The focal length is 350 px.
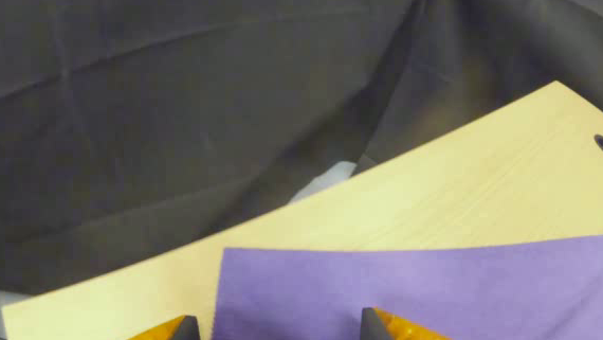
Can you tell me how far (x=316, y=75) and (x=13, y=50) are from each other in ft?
2.243

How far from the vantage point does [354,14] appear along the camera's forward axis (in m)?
0.742

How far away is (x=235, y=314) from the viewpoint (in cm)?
16.5

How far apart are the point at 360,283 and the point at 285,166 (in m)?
0.802

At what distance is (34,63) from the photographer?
0.437 meters

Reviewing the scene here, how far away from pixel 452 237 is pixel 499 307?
0.222 feet

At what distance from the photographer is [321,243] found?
0.685 feet

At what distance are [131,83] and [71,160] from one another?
9.34 inches

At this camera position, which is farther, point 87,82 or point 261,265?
point 87,82

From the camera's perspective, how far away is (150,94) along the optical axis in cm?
62.0

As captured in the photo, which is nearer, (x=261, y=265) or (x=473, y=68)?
(x=261, y=265)

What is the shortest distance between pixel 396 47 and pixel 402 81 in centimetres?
15.1

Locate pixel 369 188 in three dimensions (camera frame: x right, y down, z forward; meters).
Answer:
(0.051, 0.015, 0.250)

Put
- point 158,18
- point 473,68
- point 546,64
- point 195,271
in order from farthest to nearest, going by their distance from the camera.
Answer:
point 473,68, point 546,64, point 158,18, point 195,271

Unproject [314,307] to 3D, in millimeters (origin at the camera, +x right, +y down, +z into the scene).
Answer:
(8, 86, 173)

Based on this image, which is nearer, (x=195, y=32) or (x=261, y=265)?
(x=261, y=265)

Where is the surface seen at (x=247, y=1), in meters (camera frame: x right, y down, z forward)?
(-0.101, -0.379, 0.587)

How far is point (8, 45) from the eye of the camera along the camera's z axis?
38.2 centimetres

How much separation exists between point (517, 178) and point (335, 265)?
0.211 m

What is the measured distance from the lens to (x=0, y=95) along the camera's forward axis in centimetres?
42.6

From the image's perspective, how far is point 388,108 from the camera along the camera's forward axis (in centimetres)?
106.2

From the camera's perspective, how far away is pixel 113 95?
0.575 metres

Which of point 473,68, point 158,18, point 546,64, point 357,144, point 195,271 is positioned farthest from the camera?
point 357,144
